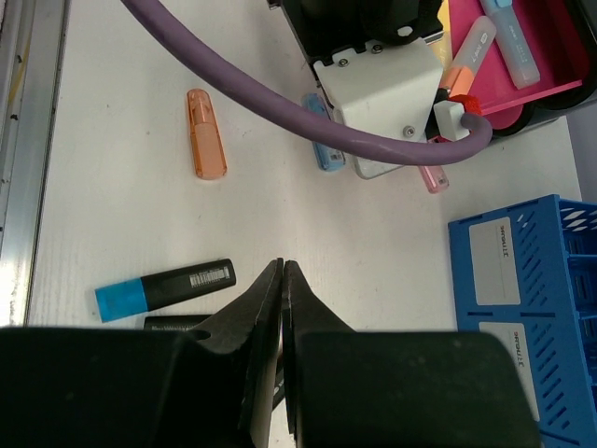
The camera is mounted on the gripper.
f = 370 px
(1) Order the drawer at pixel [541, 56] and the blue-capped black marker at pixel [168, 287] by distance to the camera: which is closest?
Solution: the blue-capped black marker
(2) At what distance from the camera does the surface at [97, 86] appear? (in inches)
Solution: around 12.1 in
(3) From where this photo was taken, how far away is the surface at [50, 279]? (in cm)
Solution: around 26.5 cm
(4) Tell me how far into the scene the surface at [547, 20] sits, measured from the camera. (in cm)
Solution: around 32.9 cm
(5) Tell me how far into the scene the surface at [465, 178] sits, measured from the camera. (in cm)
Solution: around 46.6 cm
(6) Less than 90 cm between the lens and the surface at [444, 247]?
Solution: yes
